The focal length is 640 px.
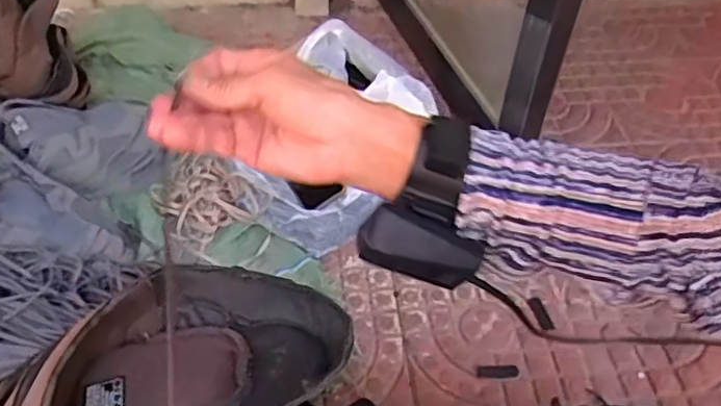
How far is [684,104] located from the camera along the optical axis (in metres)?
1.42

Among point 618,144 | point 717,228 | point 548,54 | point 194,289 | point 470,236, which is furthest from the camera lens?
point 618,144

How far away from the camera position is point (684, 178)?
363 mm

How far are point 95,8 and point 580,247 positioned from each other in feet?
4.70

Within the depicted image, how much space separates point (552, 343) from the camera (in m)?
0.94

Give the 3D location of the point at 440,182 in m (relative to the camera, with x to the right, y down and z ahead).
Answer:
(0.046, -0.012, 0.364)

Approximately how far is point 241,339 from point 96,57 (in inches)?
40.93

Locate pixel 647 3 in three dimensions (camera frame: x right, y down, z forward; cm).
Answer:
(77.0, -53.5, 172.1)

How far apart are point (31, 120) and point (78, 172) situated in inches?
4.27

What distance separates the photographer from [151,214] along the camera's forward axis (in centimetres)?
105.0

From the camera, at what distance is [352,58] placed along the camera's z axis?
122.8 cm

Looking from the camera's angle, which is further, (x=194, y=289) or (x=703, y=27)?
(x=703, y=27)

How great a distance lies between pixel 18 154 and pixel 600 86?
117.7 cm

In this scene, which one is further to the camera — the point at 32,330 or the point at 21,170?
the point at 21,170

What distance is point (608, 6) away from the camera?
1.68 m

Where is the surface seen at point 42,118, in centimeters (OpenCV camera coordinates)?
(-52.2, -13.9, 103.1)

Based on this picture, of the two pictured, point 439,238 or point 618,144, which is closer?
point 439,238

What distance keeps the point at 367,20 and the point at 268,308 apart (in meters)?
1.23

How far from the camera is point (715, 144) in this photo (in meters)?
1.32

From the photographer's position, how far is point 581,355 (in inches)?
36.73

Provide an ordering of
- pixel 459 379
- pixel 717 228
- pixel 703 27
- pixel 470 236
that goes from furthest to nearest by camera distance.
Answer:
pixel 703 27 → pixel 459 379 → pixel 470 236 → pixel 717 228

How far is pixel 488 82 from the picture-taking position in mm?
1634

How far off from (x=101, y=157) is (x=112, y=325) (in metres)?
0.71
